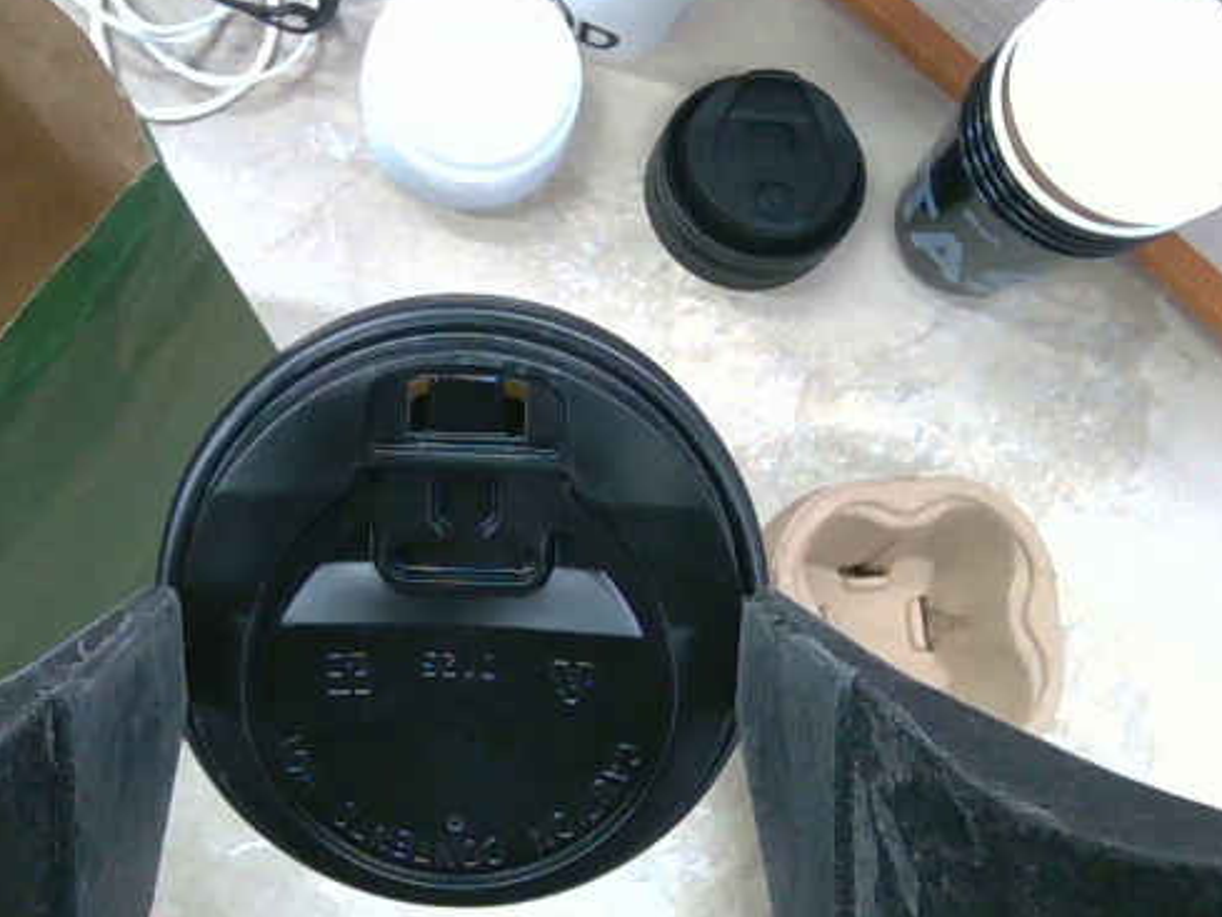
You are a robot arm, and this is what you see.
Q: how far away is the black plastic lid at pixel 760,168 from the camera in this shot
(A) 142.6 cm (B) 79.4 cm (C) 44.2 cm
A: (C)
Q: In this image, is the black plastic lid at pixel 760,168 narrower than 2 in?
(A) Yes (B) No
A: (B)
